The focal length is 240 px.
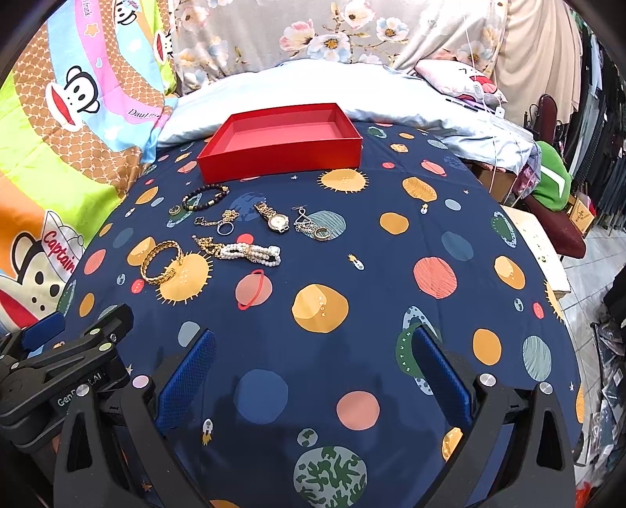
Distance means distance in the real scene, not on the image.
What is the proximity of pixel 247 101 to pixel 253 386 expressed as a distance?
68.7cm

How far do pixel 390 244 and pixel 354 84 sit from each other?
79.4 centimetres

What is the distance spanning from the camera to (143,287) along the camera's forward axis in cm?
21.9

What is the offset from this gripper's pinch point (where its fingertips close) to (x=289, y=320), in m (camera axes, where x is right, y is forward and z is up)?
(-0.021, 0.064, -0.011)

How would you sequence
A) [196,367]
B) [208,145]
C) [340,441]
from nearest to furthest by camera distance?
1. [196,367]
2. [340,441]
3. [208,145]

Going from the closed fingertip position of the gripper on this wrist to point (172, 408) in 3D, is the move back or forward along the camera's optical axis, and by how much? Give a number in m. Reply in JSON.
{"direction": "back", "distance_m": 0.066}

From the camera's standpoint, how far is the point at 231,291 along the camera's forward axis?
214mm

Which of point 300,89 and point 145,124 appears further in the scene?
point 300,89

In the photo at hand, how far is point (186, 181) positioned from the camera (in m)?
0.35

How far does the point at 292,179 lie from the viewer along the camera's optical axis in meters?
0.32

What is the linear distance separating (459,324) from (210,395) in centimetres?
21.2

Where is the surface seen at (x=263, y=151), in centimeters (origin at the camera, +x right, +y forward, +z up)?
(-7.1, 30.5, 15.4)

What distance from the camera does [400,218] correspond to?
0.27 metres

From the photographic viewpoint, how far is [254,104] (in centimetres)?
53.3

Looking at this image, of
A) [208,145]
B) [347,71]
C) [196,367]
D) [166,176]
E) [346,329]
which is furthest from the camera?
[347,71]

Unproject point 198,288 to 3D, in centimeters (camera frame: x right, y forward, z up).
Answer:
(-11.2, 21.6, -2.5)

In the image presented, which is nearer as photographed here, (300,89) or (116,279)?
(116,279)

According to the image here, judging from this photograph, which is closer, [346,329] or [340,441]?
[340,441]

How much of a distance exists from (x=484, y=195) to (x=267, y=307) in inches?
13.92

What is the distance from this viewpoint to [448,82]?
70.8 centimetres

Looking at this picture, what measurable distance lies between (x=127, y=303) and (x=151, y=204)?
0.19m

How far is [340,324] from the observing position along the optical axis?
0.620 feet

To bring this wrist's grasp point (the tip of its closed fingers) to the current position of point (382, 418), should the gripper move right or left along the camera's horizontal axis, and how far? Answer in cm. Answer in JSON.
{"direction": "right", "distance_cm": 4.6}

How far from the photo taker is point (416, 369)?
15.9 cm

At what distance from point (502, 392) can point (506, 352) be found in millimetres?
153

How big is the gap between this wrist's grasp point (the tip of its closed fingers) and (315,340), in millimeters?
57

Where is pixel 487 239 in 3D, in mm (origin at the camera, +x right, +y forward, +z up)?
(212, 241, 28)
